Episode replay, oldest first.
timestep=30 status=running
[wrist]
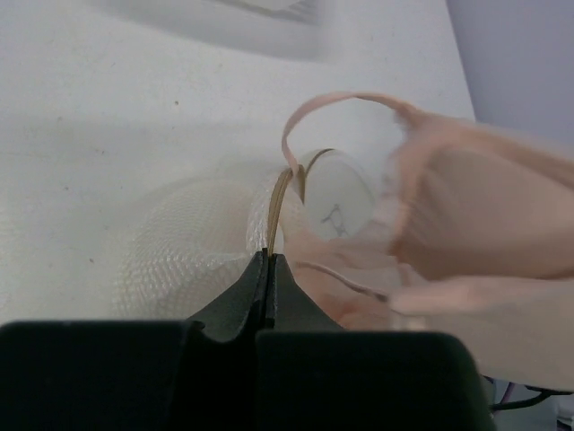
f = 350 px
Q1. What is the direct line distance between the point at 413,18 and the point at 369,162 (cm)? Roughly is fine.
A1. 32 cm

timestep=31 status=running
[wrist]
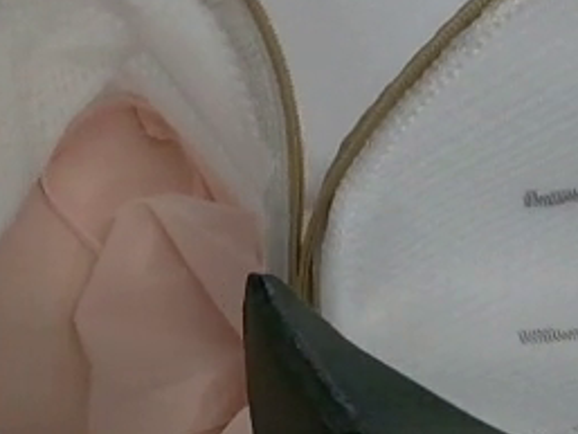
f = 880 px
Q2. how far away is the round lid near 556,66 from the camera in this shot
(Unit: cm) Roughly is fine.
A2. 19 cm

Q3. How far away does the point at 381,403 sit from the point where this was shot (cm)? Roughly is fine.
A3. 9 cm

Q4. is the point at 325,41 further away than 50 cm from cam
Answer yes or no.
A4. no

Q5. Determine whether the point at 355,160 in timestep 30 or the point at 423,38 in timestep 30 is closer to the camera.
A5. the point at 355,160 in timestep 30

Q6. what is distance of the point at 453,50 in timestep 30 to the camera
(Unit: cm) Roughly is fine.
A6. 67 cm

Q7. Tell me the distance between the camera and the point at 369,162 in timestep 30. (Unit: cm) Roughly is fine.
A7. 44 cm

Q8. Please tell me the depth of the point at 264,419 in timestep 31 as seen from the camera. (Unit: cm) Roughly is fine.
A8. 13 cm

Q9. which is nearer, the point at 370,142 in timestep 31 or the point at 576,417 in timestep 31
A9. the point at 370,142 in timestep 31

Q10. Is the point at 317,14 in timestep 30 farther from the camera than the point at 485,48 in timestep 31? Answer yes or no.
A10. yes

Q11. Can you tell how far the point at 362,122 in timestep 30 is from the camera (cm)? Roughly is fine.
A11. 45 cm

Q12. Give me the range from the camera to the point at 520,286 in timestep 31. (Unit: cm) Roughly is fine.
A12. 22 cm

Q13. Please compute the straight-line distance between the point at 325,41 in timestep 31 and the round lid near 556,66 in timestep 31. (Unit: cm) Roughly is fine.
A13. 24 cm

